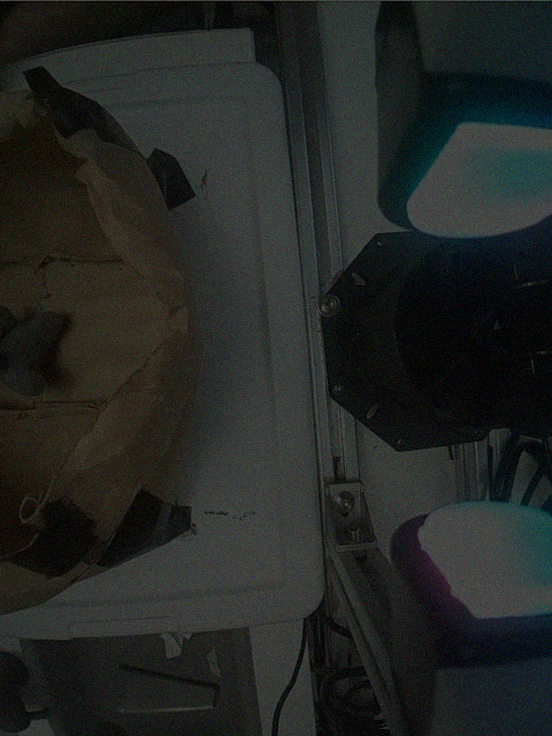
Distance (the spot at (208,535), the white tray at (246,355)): 128 millimeters.
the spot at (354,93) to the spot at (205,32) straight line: 120 millimeters.
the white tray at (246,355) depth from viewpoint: 259 millimeters.
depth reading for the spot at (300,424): 259 millimeters.
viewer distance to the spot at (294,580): 263 millimeters.
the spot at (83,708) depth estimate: 271 millimeters.
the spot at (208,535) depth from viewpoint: 264 millimeters.
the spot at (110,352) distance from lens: 263 millimeters.
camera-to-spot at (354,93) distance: 251 millimeters.
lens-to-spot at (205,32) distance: 252 millimeters.
